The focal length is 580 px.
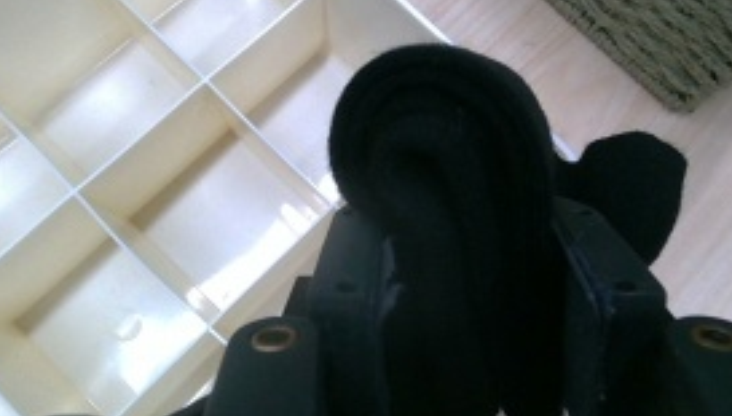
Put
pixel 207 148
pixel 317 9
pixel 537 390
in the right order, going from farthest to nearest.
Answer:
1. pixel 207 148
2. pixel 317 9
3. pixel 537 390

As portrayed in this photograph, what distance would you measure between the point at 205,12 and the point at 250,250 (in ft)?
0.358

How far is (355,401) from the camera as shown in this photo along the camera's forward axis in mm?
76

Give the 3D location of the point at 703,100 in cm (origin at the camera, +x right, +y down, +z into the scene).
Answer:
(15.1, -4.8, 24.8)

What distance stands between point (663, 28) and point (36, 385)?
0.276m

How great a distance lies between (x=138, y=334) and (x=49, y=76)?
0.357 ft

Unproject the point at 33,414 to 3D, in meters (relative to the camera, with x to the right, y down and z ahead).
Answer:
(-0.104, 0.065, 0.191)

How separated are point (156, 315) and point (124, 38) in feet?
0.390

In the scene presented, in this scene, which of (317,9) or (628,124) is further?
(628,124)

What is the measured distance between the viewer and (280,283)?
23.6cm

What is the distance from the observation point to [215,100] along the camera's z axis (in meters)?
0.220

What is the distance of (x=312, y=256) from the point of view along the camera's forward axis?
0.239m

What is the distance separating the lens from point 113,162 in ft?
0.665

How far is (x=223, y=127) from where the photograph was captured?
0.810ft

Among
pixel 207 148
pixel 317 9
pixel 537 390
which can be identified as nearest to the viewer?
pixel 537 390

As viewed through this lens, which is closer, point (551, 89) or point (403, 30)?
point (403, 30)

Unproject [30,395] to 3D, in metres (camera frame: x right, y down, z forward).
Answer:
(-0.110, 0.062, 0.199)

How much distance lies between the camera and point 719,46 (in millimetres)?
220

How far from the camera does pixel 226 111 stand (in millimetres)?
222

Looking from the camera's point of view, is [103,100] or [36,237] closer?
[36,237]

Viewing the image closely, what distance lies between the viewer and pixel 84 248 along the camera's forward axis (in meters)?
0.233

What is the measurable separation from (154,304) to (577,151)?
0.637 ft

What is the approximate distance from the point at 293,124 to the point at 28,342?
0.438 ft
